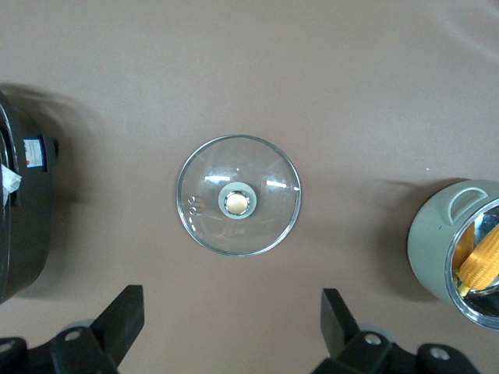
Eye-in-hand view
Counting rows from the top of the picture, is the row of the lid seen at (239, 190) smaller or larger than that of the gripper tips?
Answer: smaller
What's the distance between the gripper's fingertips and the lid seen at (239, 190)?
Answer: 0.383 metres
